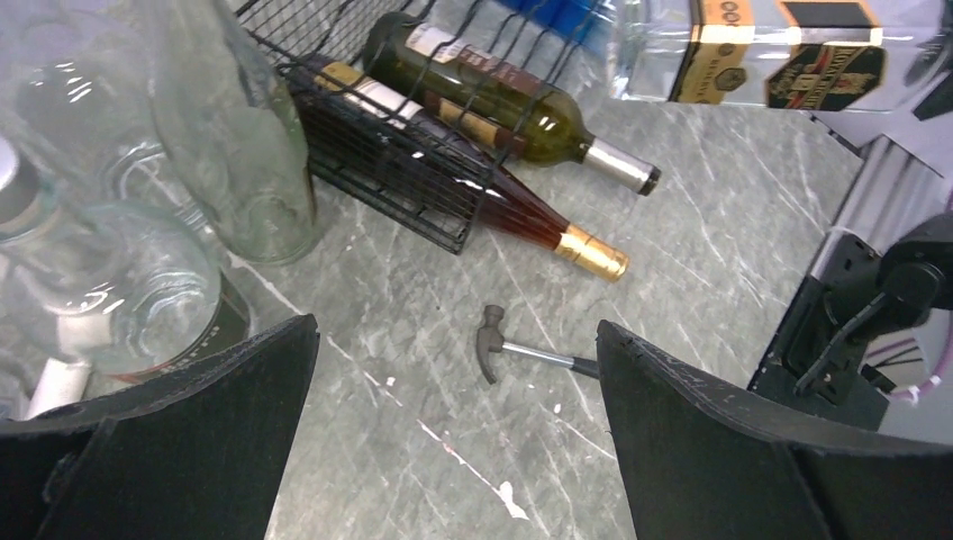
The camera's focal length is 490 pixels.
**Question:** Which side of the gold cap @ column 580, row 246, left or right from the camera's view, is farther from the silver cap @ column 28, row 174 for a hand to reach in? Return JSON.
**Answer:** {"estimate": "right"}

**Question:** In the camera image, the silver cap @ column 28, row 174 is present on which side of the gold cap @ column 580, row 246: right or left? Return JSON.
**Answer:** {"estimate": "left"}

**Question:** Which would a tape measure from the camera show a bigger reading for, the silver cap @ column 28, row 174 or the green bottle @ column 468, row 75? Return JSON.
**Answer:** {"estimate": "the green bottle"}

